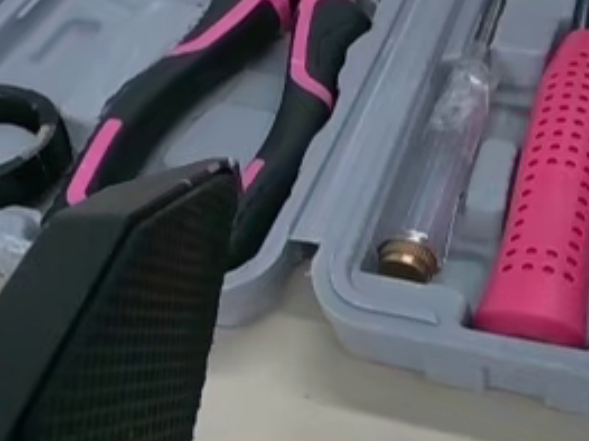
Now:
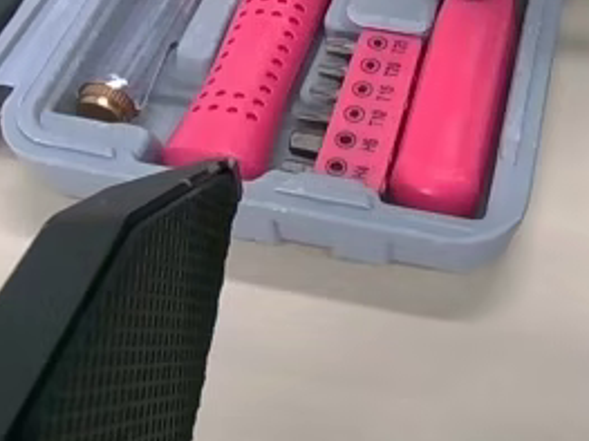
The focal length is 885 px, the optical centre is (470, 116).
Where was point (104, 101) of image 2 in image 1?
[409, 259]
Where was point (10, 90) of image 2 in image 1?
[315, 248]
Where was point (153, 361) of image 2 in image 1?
on the gripper
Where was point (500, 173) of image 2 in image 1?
out of view
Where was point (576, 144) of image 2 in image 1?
out of view
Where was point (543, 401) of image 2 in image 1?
out of view
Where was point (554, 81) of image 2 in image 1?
out of view
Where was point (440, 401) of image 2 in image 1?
out of view
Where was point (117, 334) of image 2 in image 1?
on the gripper
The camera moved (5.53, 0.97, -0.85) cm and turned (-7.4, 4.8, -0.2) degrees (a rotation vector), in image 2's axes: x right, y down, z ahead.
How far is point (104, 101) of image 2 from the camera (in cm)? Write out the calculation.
In image 1: (409, 259)
Lens distortion: small
Without the rotation = (409, 259) rotated by (7.4, -4.8, 0.2) degrees = (335, 144)
Shift in x = 335 - 104 = 231 px
Pixels from centre = 335 - 470 = -135 px
Depth = (focal length * move right - pixels from centre * move ahead) / shift = (885 * 5.53 - (-135) * (-0.85)) / 231 = (4894.05 - 114.75) / 231 = 4779.3 / 231 = 20.7 cm
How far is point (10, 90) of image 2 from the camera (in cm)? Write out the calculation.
In image 1: (315, 248)
Lens distortion: small
Without the rotation = (315, 248) rotated by (7.4, -4.8, 0.2) degrees = (239, 133)
Shift in x = 239 - 10 = 229 px
Pixels from centre = 239 - 470 = -231 px
Depth = (focal length * move right - pixels from centre * move ahead) / shift = (885 * 5.53 - (-231) * (-0.85)) / 229 = (4894.05 - 196.35) / 229 = 4697.7 / 229 = 20.5 cm
